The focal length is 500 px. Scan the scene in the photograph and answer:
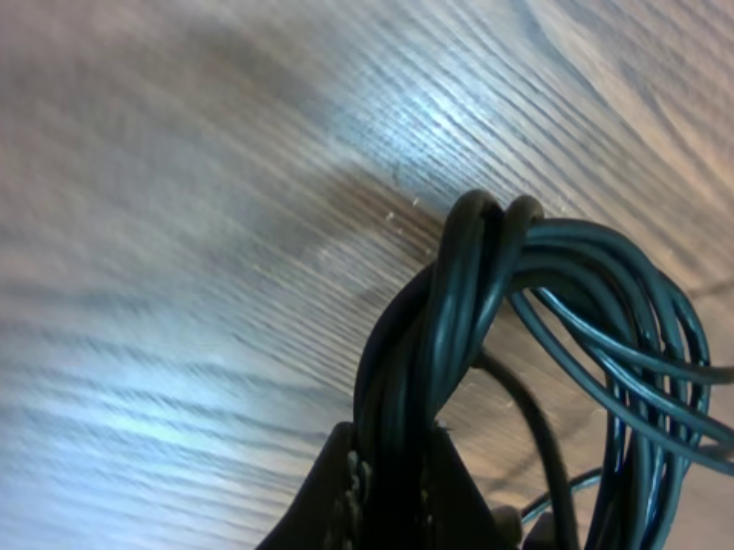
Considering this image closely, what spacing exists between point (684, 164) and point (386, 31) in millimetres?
130

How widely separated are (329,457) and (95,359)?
13.8cm

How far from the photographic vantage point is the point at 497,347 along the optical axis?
0.664ft

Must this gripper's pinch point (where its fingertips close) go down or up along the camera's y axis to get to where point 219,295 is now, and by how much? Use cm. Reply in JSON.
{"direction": "up", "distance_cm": 2.6}

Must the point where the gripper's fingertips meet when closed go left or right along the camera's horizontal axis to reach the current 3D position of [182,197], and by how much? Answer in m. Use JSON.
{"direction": "left", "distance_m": 0.067}

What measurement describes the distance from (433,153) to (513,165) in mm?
31

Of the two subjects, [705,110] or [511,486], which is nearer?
[705,110]

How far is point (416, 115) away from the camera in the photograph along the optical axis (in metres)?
0.174

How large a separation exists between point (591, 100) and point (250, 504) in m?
0.209

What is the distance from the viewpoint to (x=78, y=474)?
0.193m

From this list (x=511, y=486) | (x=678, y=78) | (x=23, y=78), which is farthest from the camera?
(x=511, y=486)

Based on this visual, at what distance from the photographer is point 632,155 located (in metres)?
0.188

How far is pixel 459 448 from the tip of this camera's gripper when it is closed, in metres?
0.130

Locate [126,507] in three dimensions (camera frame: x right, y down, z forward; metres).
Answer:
(-0.094, 0.092, 0.200)

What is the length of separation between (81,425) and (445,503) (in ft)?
0.562

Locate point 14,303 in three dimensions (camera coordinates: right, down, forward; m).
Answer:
(-0.118, 0.010, 0.174)

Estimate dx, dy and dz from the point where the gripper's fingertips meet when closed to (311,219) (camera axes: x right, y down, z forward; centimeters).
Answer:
(-2.5, -5.4, 8.4)

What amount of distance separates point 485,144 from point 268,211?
0.082 m

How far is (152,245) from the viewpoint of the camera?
17.4 centimetres

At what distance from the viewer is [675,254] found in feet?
0.661

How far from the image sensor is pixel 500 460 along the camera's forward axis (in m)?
0.217

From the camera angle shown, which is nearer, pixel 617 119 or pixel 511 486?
pixel 617 119

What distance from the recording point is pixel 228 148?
169mm

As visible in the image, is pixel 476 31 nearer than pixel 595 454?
Yes

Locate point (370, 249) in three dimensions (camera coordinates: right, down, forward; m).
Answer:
(0.002, -0.009, 0.184)

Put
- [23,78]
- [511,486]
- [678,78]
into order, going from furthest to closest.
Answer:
[511,486], [678,78], [23,78]

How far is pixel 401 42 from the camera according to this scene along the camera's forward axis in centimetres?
16.7
